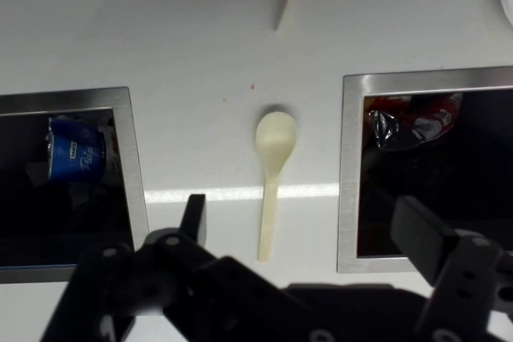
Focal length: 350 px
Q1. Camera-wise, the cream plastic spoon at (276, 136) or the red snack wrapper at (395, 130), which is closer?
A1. cream plastic spoon

